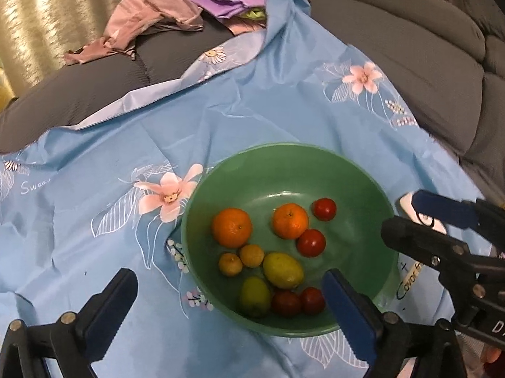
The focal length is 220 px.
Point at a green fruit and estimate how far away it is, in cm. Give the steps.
Pixel: (282, 270)
Edge pixels: (270, 282), (294, 258)
Span in pixels = √((294 − 270)² + (282 − 258)²) = 34 px
True span ≈ 3.3 cm
Distance = focal length × true span / span in pixels = 220 × 3.3 / 34 = 21.4 cm
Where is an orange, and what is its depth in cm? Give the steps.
Pixel: (232, 223)
Edge pixels: (216, 241), (247, 214)
Span in pixels = √((247 − 216)² + (241 − 214)²) = 41 px
True span ≈ 4.5 cm
Distance = focal length × true span / span in pixels = 220 × 4.5 / 41 = 24.1 cm
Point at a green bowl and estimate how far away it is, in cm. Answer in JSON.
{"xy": [264, 177], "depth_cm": 27.0}
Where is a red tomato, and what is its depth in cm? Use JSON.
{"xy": [311, 244], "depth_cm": 22.6}
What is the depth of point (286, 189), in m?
0.28
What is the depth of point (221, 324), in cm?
18.7
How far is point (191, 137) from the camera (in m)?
0.39
